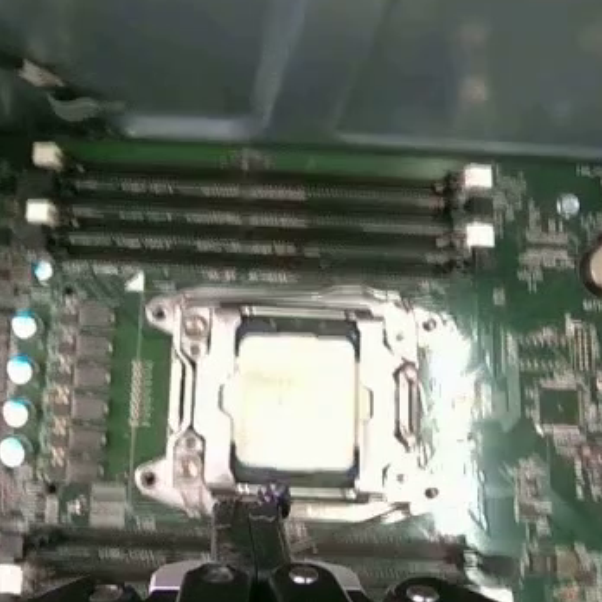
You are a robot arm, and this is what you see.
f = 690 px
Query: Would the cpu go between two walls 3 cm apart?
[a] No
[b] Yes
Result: [a]
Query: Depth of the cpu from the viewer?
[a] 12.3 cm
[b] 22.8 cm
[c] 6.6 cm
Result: [b]
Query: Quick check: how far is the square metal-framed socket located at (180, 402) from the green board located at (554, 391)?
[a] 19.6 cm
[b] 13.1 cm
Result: [b]
